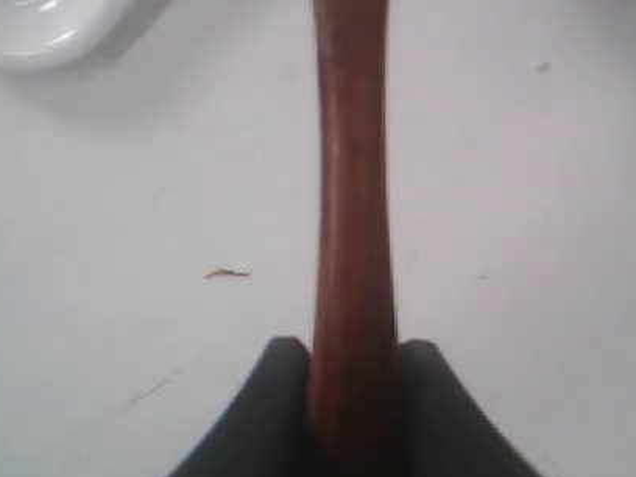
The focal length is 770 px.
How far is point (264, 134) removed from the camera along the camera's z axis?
246 mm

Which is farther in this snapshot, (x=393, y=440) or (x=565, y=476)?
(x=565, y=476)

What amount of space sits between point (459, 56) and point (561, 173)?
0.054m

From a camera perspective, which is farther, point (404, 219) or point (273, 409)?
point (404, 219)

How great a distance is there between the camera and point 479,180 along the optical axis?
25.6cm

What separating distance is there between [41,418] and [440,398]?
0.203 metres

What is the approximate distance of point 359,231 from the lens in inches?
3.96

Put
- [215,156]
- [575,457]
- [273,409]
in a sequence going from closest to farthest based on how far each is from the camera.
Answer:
[273,409]
[215,156]
[575,457]

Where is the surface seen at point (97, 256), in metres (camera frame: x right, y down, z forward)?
(-0.071, 0.006, 0.252)

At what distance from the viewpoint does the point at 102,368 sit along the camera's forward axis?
262mm

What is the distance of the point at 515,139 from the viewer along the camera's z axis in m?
0.254

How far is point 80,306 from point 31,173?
0.045 meters

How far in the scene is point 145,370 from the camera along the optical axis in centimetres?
26.4

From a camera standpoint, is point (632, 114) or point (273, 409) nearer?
point (273, 409)

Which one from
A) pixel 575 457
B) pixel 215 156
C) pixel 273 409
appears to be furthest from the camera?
pixel 575 457

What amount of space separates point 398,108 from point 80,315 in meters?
0.124

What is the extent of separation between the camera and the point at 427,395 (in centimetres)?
9.8

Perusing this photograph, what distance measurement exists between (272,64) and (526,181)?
0.306 feet

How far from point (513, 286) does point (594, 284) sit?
0.097ft

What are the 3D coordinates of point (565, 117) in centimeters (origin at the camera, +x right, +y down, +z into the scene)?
(8.2, -4.0, 25.3)

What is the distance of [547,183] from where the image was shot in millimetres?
258

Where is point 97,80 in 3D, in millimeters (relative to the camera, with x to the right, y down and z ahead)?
(-67, -48, 237)

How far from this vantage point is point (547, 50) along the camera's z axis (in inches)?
9.72
